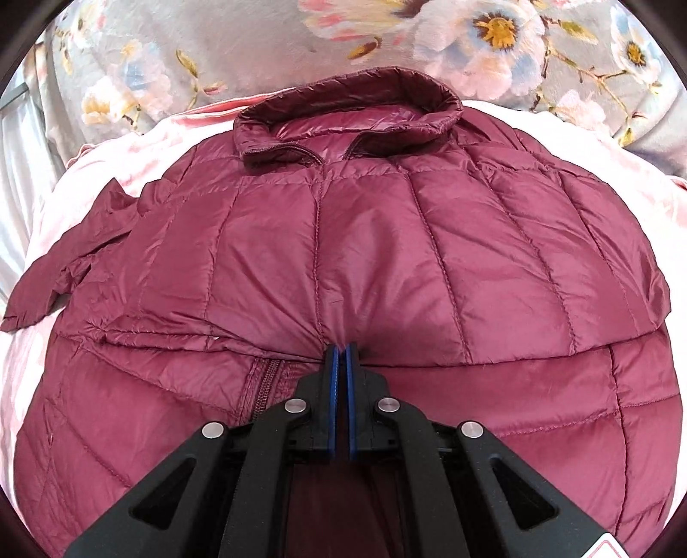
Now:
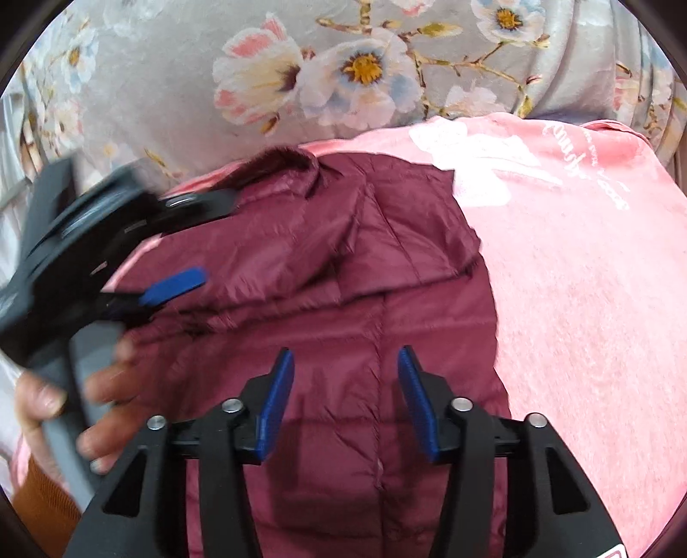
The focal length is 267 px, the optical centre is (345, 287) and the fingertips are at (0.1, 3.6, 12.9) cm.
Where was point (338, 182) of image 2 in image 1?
[492, 147]
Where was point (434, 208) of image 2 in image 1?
[638, 240]
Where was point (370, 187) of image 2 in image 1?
[553, 173]
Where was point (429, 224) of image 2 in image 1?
[632, 256]
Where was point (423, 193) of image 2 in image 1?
[617, 211]
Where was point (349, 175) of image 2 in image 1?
[502, 143]
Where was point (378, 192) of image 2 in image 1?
[568, 185]
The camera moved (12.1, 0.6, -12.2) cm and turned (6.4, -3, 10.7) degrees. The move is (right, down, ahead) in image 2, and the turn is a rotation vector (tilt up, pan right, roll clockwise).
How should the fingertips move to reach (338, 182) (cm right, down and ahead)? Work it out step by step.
In image 1: (492, 147)
Lens distortion: too large to triangulate
Estimated depth: about 30.7 cm
Right of the camera: about -0.8 cm
Down from the camera: about -12.8 cm
From the fingertips = (right, down, depth) - fingertips = (-0.8, -12.8, 30.7) - (0.1, 3.6, 12.9) = (-0.9, -16.4, 17.8) cm
Would closing now pinch that exact spot? no
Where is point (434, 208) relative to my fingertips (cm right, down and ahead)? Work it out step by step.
In image 1: (638, 240)
Lens distortion: too large to triangulate
Estimated depth: about 21.2 cm
Right of the camera: about 7.6 cm
Down from the camera: about -6.7 cm
From the fingertips = (right, down, depth) - fingertips = (7.6, -6.7, 21.2) - (0.1, 3.6, 12.9) = (7.5, -10.3, 8.3) cm
Would closing now pinch that exact spot? no
